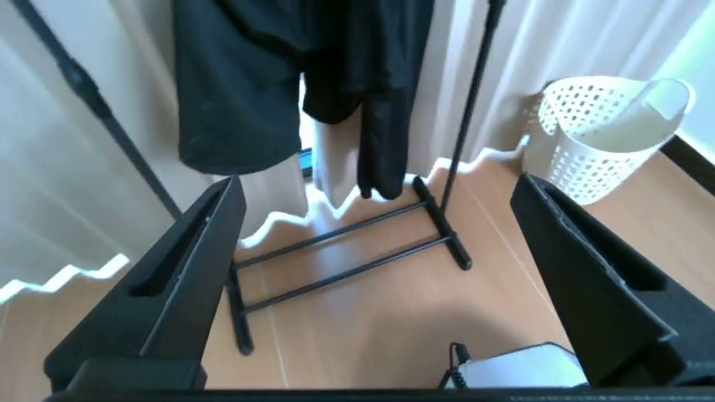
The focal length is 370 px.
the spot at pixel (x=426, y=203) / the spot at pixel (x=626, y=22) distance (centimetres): 82.0
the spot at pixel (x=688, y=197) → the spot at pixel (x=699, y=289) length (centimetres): 38.0
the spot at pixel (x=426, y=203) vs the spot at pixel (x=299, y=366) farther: spot at pixel (x=426, y=203)
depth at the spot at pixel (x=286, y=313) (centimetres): 111.4
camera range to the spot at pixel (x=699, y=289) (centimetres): 111.2
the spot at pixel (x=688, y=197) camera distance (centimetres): 130.7
